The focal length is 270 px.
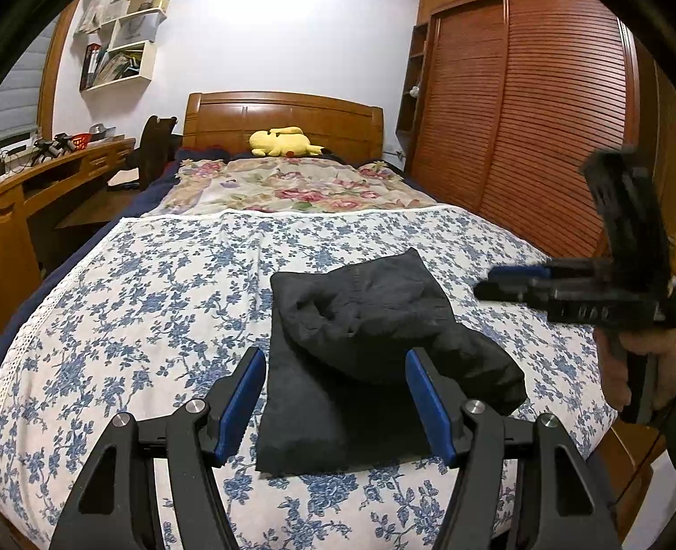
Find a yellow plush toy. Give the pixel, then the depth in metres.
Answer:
(282, 142), 1.495 metres

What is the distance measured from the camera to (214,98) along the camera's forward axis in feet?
4.628

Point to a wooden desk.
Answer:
(55, 169)

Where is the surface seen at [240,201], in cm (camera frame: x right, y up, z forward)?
(-32.1, 24.5, 84.6)

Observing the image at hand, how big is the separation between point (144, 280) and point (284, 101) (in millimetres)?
1653

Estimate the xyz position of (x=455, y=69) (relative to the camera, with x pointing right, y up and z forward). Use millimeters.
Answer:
(674, 1192, 1145)

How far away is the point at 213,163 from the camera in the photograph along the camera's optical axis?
1.306m

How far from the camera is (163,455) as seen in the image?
0.195 feet

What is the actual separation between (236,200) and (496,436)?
0.948m

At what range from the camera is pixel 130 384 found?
0.734ft

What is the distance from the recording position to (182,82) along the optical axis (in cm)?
129.3

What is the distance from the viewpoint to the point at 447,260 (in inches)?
26.13

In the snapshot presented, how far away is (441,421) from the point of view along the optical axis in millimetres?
73

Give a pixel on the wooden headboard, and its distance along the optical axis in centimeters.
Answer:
(280, 112), 157.5 centimeters

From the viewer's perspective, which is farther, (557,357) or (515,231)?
(515,231)

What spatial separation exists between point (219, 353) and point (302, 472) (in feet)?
0.596

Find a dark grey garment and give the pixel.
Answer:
[364, 342]

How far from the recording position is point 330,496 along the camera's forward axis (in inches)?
6.52

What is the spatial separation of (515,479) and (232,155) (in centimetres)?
177.2

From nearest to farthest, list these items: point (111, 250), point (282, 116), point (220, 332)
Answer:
point (220, 332), point (111, 250), point (282, 116)

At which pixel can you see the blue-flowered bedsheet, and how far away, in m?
[143,298], 0.368 m

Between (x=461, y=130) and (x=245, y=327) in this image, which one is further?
(x=461, y=130)

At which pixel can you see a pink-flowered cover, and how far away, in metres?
[289,187], 1.119 metres
